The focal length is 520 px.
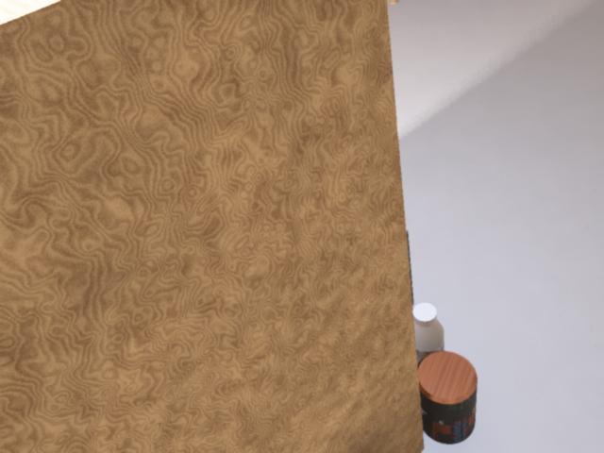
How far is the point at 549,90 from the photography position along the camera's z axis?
1262 mm

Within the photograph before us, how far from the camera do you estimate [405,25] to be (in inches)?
67.45

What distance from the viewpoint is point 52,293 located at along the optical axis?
0.809 ft

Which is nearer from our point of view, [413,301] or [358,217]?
[358,217]

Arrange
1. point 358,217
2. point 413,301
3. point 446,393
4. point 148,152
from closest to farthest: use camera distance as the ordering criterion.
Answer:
point 148,152, point 358,217, point 446,393, point 413,301

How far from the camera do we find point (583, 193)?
979 millimetres

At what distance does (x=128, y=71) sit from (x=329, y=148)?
5.54 inches

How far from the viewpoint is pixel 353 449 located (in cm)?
54.2

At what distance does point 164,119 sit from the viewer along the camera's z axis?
248mm

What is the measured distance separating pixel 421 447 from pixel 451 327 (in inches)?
8.14

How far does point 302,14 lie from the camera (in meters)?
0.275

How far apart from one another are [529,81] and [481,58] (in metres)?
0.188

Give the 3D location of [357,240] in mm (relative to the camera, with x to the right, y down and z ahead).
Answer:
(41, 10, 392)

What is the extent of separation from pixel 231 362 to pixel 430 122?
103.0cm

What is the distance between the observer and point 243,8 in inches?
9.90

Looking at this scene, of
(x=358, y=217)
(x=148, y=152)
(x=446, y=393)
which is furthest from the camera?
(x=446, y=393)

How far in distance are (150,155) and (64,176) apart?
40 mm

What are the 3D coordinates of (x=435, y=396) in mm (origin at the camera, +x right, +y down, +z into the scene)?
(158, 202, 620)

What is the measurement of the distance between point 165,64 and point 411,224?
821 mm

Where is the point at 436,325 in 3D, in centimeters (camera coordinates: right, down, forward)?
(17.7, 13.0, 68.8)

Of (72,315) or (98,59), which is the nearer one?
(98,59)

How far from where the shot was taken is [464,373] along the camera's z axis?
0.635 m
